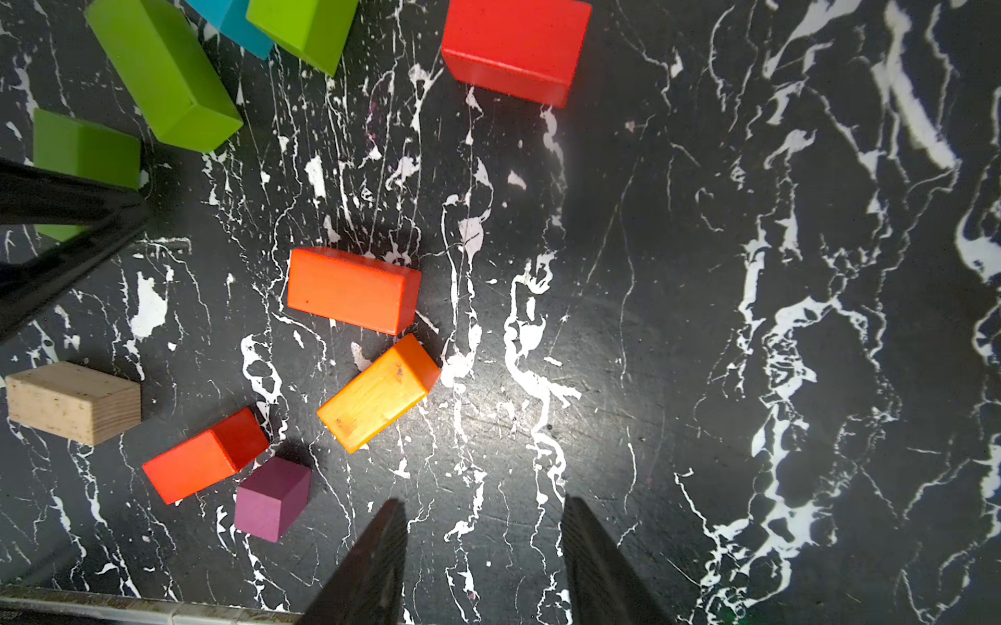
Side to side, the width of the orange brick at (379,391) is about 2.9 cm.
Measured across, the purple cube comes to 4.1 cm.
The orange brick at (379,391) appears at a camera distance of 18.4 cm.
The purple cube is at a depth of 20.7 cm.
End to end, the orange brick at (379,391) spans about 6.5 cm.
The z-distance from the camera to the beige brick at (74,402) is 21.1 cm.
